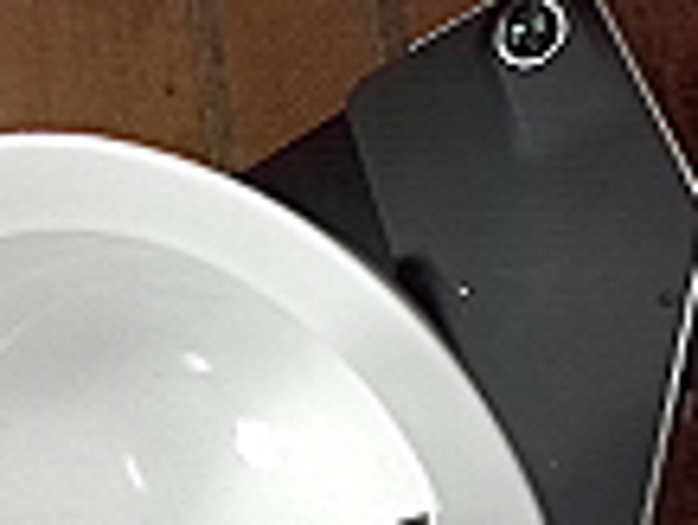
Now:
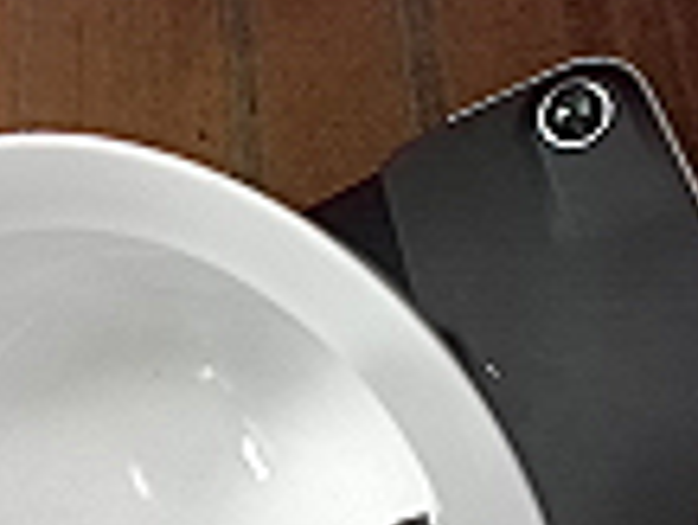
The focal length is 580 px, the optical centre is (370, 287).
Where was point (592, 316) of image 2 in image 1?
[553, 230]
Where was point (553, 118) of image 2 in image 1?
[510, 37]
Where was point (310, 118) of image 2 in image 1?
[277, 64]
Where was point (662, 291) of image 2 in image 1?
[618, 200]
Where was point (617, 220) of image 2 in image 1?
[574, 135]
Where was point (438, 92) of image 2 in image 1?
[403, 30]
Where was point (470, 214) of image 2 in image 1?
[434, 140]
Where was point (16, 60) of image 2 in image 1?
out of view
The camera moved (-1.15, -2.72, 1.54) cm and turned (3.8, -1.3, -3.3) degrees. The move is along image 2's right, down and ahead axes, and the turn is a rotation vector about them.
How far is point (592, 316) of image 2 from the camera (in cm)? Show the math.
Same point in image 1: (553, 230)
Lens distortion: small
With the camera's turn undone = (553, 230) rotated by (-3.8, 1.3, 3.3) degrees = (569, 279)
Parallax in y = 279 - 316 = -37 px
Pixels from centre = 279 - 287 = -8 px
Depth = (focal length × move down - pixels from centre × move ahead) / parallax = (580 × (-2.72) - (-8) × 1.54) / (-37) = (-1577.6 - (-12.32)) / (-37) = -1565.28 / (-37) = 42.3 cm
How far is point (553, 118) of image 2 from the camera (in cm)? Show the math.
Same point in image 1: (510, 37)
Lens distortion: small
With the camera's turn undone = (510, 37) rotated by (-3.8, 1.3, 3.3) degrees = (533, 89)
Parallax in y = 89 - 118 = -29 px
Pixels from centre = 89 - 287 = -198 px
Depth = (focal length × move down - pixels from centre × move ahead) / parallax = (580 × (-2.72) - (-198) × 1.54) / (-29) = (-1577.6 - (-304.92)) / (-29) = -1272.68 / (-29) = 43.9 cm
